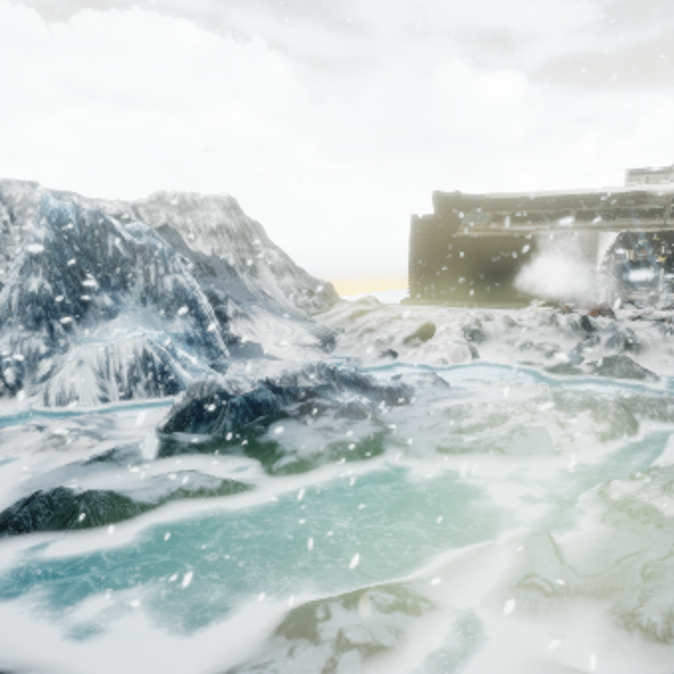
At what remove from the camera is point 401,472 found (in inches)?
410

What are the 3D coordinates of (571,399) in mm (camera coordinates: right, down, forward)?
(4856, 1294, 12396)

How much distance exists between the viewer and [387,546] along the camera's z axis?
8.29 metres

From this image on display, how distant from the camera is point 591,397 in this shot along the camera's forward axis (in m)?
12.6

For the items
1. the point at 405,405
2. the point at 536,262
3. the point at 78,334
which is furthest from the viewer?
the point at 536,262

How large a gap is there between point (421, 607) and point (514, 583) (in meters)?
1.07

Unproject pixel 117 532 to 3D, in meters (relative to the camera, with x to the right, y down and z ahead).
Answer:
(-2.77, 2.58, 8.89)

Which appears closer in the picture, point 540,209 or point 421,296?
point 540,209

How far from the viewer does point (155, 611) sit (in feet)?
23.4

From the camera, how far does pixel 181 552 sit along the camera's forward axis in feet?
28.5

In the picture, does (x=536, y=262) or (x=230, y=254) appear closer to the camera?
(x=536, y=262)

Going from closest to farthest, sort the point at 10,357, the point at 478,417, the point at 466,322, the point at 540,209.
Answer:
the point at 478,417 < the point at 10,357 < the point at 466,322 < the point at 540,209

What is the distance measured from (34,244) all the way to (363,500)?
15.6 m

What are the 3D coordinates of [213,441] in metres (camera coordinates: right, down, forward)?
(-2.10, 1.87, 11.83)

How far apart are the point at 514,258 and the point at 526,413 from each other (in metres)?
13.8

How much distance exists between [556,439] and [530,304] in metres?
13.7

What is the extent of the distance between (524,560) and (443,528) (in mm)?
1768

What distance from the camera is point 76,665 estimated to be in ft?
20.4

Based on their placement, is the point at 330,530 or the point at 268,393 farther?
the point at 268,393

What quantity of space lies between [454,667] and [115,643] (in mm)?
3339

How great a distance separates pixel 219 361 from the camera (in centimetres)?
1922

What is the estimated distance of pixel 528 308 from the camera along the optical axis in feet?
75.6

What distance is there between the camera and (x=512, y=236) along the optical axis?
24.3 m
